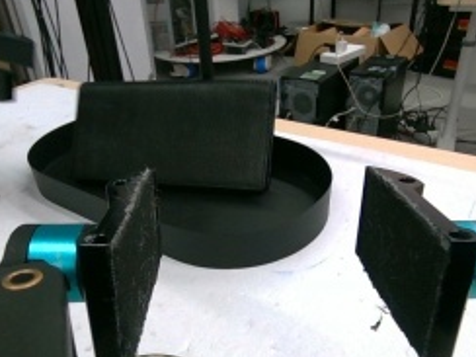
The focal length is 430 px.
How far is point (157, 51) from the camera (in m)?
2.82
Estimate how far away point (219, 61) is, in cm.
269.5
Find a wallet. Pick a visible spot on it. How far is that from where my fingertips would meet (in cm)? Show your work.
Where the fingertips would meet: at (259, 248), depth ≈ 11.2 cm
Wallet: at (188, 129), depth ≈ 36.2 cm
Forward = object depth - fingertip depth = 36.2 - 11.2 = 25.0 cm
Right of the fingertips ≈ -4.1 cm
Down from the fingertips ≈ -8.7 cm
Distance = sqrt(forward^2 + right^2 + down^2) = sqrt(25.0^2 + (-4.1)^2 + (-8.7)^2) = 26.8 cm
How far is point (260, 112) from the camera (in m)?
0.34
